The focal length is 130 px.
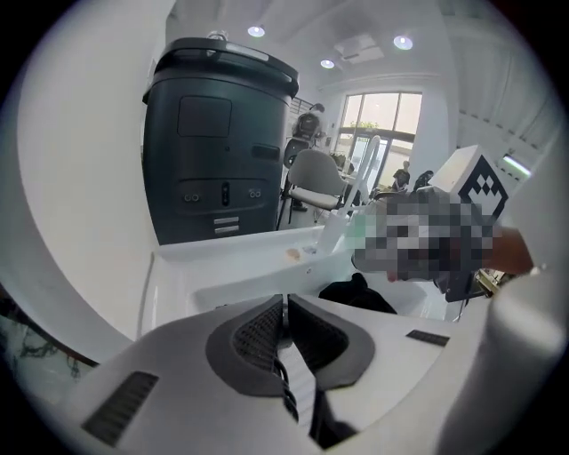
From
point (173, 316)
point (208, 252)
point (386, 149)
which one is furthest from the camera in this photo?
point (386, 149)

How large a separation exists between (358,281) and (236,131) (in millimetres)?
611

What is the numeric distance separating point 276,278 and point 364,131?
645.9 centimetres

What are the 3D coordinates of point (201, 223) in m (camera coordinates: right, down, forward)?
(-0.297, -0.018, 0.445)

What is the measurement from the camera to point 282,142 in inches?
19.39

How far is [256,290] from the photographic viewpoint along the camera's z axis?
0.266m

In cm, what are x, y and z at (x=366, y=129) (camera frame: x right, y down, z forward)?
(328.8, -391.0, 405.4)

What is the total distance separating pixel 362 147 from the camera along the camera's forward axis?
4.457m

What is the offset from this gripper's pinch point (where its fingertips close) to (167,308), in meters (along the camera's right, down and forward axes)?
(-0.187, 0.072, 0.041)

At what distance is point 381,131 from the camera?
11.783 feet

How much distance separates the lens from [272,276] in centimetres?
28.0

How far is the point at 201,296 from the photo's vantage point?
0.203m

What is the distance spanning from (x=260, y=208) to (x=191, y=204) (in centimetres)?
26.9

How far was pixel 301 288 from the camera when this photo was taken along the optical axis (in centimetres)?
34.9

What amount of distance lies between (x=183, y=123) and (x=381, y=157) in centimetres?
581.1

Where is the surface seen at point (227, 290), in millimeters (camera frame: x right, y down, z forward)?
(-106, 117, 231)

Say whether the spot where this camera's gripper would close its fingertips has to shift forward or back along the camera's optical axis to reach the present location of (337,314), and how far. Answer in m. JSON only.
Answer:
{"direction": "back", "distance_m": 0.042}

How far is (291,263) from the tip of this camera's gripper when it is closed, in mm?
206

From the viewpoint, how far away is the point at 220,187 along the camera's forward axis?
16.74 inches

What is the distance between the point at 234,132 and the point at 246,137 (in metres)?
0.045

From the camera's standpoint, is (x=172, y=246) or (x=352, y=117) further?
(x=352, y=117)

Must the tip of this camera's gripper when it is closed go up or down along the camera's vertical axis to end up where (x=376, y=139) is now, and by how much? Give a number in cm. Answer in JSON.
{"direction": "up", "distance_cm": 28.2}

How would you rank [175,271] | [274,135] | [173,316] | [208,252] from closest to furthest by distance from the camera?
[173,316]
[175,271]
[208,252]
[274,135]

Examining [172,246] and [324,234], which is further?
[324,234]

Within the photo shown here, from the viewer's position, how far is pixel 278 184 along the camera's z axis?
1.936 feet

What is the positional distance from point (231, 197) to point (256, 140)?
0.222 metres

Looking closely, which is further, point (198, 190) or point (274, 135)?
point (274, 135)
